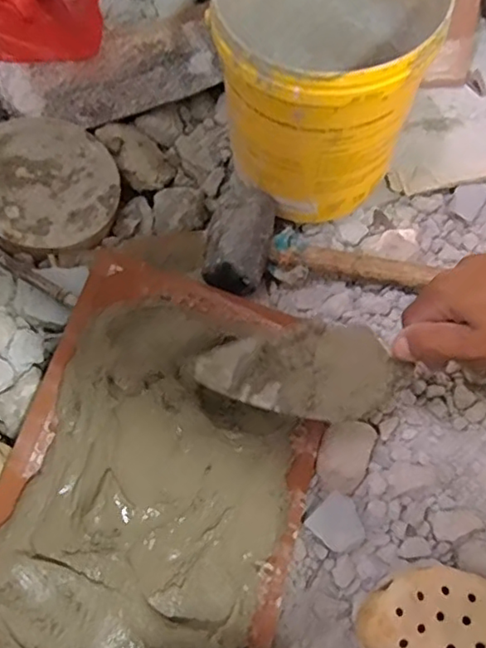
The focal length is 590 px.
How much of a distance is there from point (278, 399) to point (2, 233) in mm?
333

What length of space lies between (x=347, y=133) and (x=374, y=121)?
0.02 metres

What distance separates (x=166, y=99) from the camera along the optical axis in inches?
28.38

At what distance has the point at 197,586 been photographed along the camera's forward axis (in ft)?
1.46

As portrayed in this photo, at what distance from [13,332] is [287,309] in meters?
0.27

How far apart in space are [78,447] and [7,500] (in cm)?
7.2

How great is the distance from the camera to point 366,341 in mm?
476

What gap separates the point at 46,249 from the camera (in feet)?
1.99

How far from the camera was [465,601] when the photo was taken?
45.7 cm

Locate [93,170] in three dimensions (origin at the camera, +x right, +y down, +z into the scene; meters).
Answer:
(-0.158, -0.158, 0.653)

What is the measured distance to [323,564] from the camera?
50.9 centimetres

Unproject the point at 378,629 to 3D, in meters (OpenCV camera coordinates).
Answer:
(0.105, 0.236, 0.433)

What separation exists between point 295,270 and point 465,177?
0.732 ft

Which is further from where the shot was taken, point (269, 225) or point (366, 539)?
point (269, 225)

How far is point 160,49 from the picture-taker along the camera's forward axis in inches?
29.55

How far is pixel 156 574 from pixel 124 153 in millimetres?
455

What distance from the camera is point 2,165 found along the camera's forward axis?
2.079ft

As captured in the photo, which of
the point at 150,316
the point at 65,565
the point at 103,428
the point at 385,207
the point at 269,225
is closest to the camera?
the point at 65,565

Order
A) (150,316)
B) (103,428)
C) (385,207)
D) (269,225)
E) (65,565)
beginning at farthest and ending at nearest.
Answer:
(385,207) > (269,225) > (150,316) > (103,428) > (65,565)

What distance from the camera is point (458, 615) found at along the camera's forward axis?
449mm

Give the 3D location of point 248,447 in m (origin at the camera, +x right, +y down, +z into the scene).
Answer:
(0.005, 0.107, 0.502)

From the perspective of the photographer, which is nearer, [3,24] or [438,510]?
[438,510]

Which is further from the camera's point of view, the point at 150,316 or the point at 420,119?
the point at 420,119
